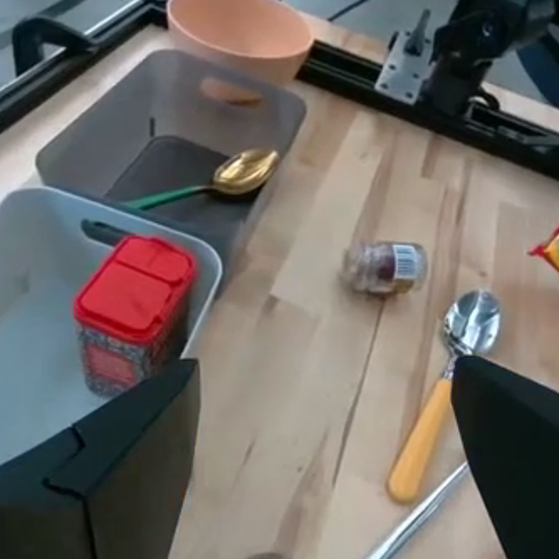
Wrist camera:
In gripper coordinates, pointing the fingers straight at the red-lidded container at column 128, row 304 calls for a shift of 90 mm to the left and 51 mm down.
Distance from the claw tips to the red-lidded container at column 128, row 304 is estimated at 195 mm.
